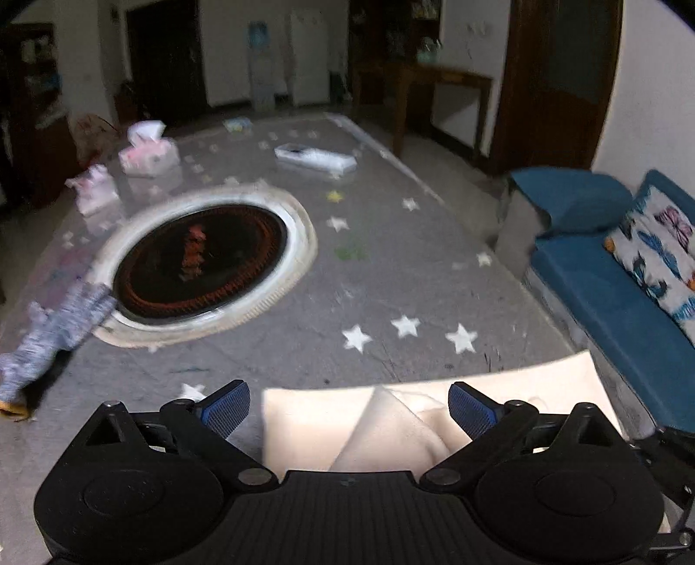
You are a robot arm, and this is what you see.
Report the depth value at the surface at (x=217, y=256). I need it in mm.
That's 356 millimeters.

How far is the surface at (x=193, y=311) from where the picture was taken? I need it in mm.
I'd say 293 millimeters.

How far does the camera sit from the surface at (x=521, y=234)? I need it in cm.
It's roughly 100.0 centimeters from the lens.

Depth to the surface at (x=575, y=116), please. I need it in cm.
That's 136.2 centimeters.

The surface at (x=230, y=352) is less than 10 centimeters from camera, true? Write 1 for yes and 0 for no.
0

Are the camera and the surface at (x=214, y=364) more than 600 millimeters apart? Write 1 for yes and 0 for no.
0

